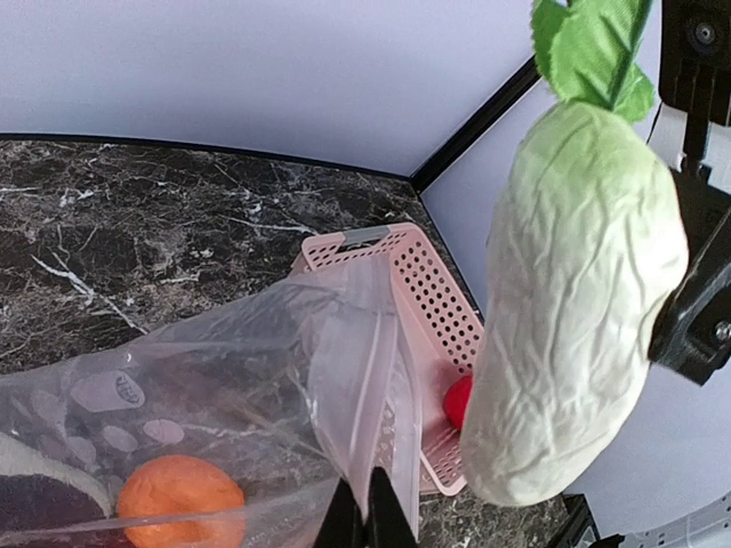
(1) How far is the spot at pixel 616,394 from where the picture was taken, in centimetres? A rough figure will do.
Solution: It's about 7 cm away.
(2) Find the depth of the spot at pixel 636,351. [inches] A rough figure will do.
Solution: Looks like 3 in.
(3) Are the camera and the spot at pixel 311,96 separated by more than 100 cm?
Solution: no
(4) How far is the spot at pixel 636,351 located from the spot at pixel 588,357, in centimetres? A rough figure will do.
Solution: ~1 cm
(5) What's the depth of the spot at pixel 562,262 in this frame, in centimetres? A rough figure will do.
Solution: Roughly 7 cm.
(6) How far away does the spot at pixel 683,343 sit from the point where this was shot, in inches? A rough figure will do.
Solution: Maybe 3 in.
